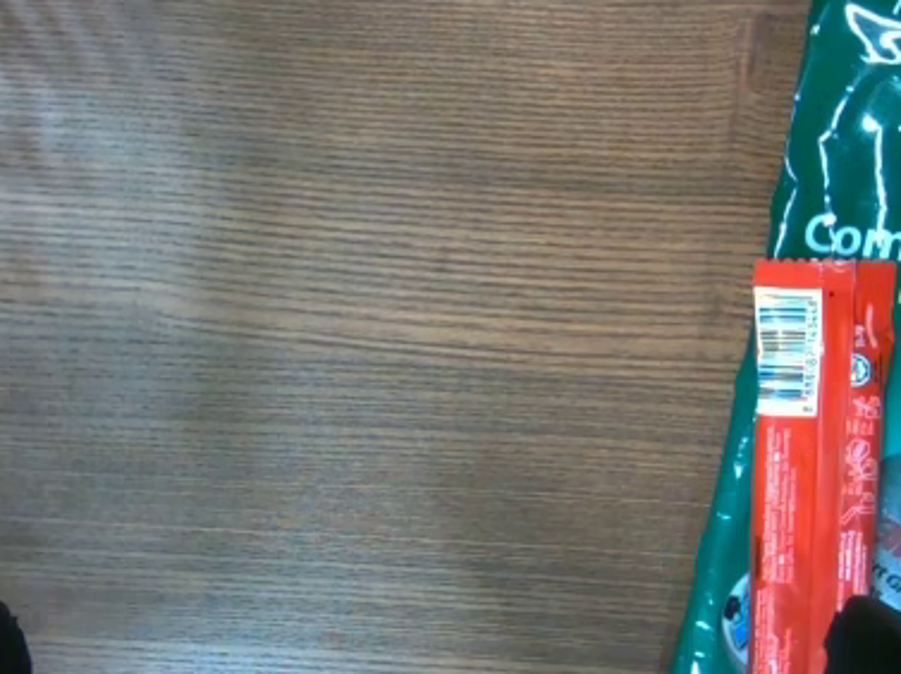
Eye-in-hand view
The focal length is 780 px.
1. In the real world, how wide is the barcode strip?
~1.4 centimetres.
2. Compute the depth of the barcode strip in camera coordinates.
~19.3 centimetres.
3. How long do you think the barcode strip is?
~3.1 centimetres.
